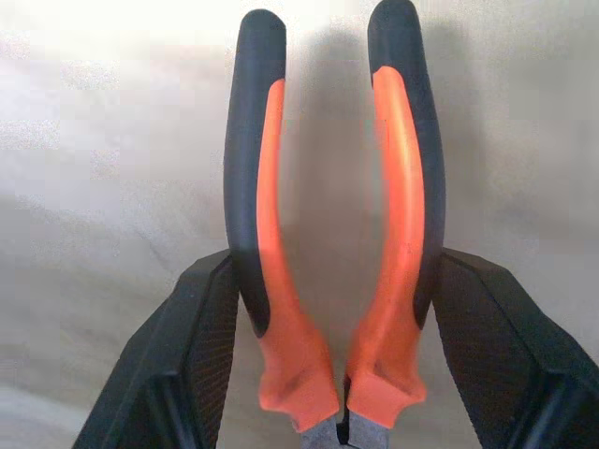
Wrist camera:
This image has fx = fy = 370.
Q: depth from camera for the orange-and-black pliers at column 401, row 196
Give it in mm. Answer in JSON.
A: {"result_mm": 80}
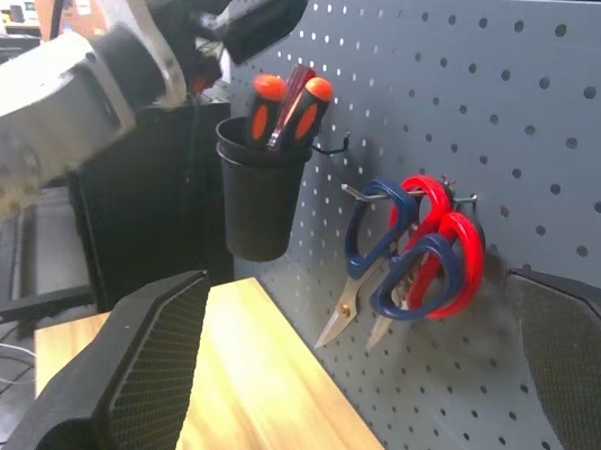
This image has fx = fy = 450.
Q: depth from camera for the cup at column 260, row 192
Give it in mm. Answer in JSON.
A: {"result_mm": 359}
